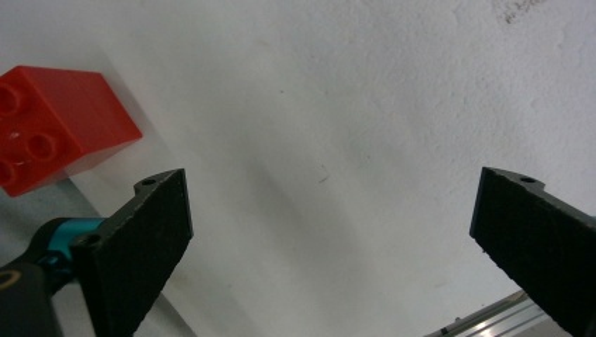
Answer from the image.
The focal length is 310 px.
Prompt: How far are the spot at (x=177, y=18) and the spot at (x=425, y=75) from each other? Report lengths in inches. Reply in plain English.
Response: Roughly 4.3 inches.

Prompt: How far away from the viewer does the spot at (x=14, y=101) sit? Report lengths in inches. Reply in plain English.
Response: Close to 3.7 inches.

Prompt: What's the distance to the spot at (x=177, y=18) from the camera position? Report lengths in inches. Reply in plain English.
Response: Around 5.0 inches.

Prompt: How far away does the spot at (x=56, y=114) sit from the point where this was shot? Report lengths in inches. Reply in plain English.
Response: 3.8 inches.

